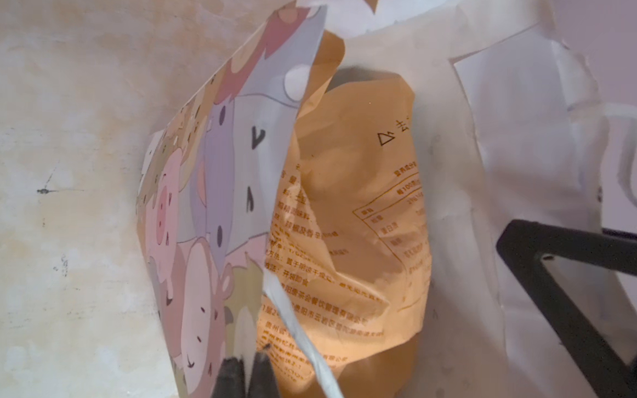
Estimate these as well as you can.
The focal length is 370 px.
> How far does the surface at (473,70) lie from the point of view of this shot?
Around 18.7 cm.
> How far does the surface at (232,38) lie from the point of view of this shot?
Around 36.1 cm.
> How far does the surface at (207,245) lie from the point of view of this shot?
Around 11.4 cm.
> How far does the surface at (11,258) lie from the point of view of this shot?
Around 24.1 cm.
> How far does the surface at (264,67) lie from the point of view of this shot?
Around 10.3 cm.
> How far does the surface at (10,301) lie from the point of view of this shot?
Around 24.0 cm.
